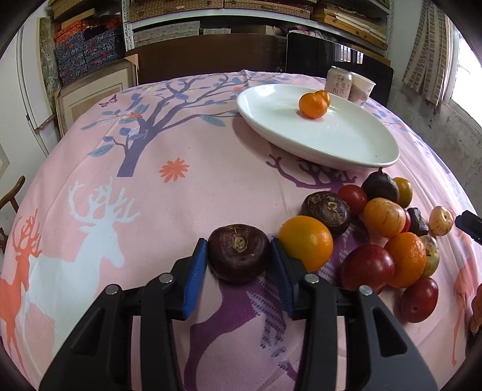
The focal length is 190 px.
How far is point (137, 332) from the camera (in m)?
0.086
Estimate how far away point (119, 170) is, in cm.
18.8
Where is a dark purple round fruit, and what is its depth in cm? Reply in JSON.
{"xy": [239, 254], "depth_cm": 11.1}
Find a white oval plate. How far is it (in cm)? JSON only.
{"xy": [355, 141], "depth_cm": 23.6}
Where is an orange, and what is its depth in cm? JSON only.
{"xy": [306, 242], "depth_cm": 10.4}
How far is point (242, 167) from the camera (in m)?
0.190
